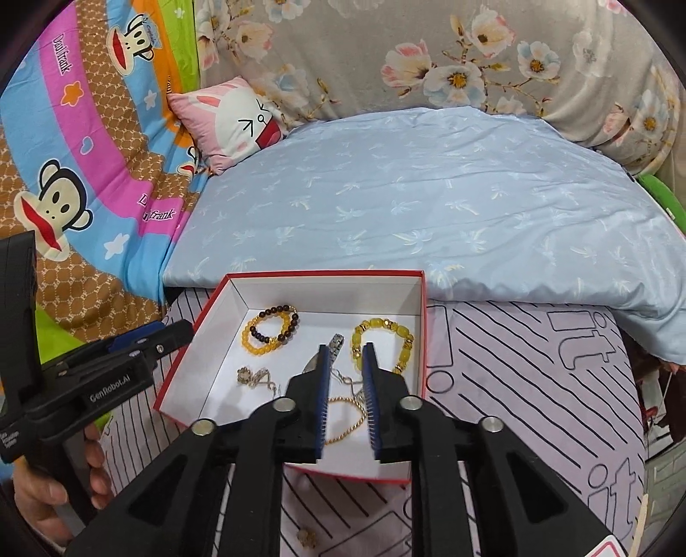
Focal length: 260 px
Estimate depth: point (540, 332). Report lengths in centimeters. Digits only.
22.8
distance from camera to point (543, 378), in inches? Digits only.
7.6
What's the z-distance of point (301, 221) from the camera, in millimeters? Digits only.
401
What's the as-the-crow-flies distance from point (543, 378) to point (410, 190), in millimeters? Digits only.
345
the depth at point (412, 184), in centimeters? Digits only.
42.7
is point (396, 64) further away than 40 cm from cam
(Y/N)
Y
